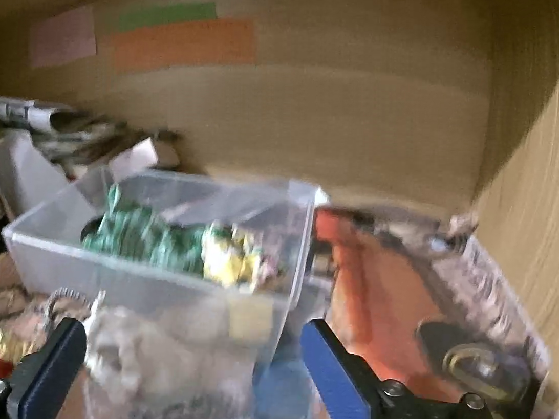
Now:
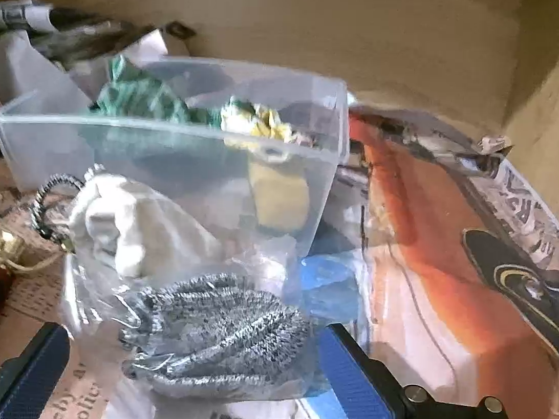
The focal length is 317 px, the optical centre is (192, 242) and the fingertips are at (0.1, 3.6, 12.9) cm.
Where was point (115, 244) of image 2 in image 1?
[118, 369]
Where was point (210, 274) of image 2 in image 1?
[188, 397]
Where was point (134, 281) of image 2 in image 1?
[133, 401]
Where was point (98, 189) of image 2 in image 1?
[103, 322]
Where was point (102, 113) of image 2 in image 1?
[101, 242]
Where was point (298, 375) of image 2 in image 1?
out of view
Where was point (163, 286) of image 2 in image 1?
[154, 408]
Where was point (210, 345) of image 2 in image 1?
out of view
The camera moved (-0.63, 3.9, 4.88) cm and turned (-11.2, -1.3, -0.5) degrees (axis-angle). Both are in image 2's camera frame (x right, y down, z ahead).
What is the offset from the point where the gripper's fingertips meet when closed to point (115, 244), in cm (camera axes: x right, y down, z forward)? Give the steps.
In image 1: (118, 369)
Lens distortion: too large to triangulate
Depth ≈ 14.0 cm
Right of the camera = (x - centre x) × depth / focal length = (115 - 192) × 14.0 / 317 = -3.4 cm
Down from the camera = (y - centre y) × depth / focal length = (244 - 242) × 14.0 / 317 = 0.1 cm
From the fingertips = (right, down, depth) - fingertips = (-3.4, 0.1, 14.0) - (0.1, 3.6, 12.9) = (-3.5, -3.5, 1.1) cm
Is that point where the fingertips would close? no
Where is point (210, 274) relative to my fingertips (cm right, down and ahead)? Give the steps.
In image 1: (188, 397)
Lens distortion: too large to triangulate
Depth ≈ 12.4 cm
Right of the camera = (x - centre x) × depth / focal length = (210 - 192) × 12.4 / 317 = 0.7 cm
Down from the camera = (y - centre y) × depth / focal length = (274 - 242) × 12.4 / 317 = 1.3 cm
From the fingertips = (right, down, depth) - fingertips = (0.7, 1.3, 12.4) - (0.1, 3.6, 12.9) = (0.6, -2.3, -0.5) cm
Is that point where the fingertips would close? no
